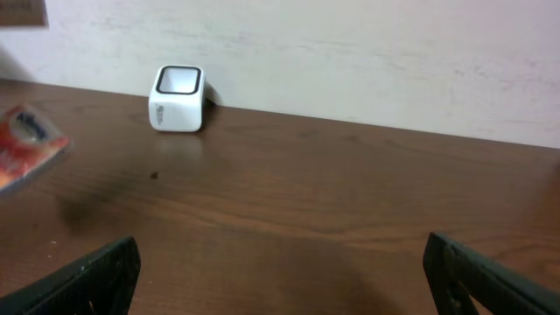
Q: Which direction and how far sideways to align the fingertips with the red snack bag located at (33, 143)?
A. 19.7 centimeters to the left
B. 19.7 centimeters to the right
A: A
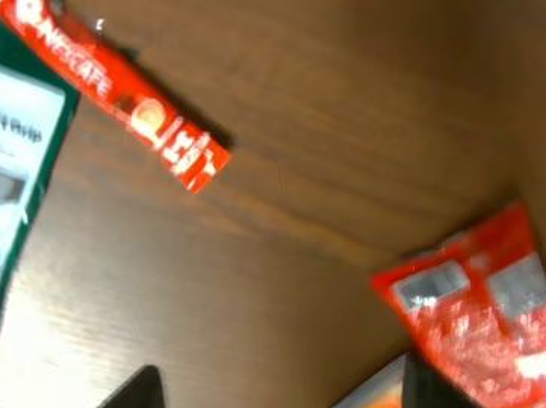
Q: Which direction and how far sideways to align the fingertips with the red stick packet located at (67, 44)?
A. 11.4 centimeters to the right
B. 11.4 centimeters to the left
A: B
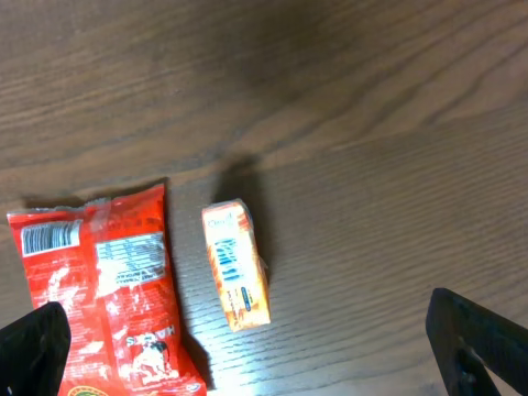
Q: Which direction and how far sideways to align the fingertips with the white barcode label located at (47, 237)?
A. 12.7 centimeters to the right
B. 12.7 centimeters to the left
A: B
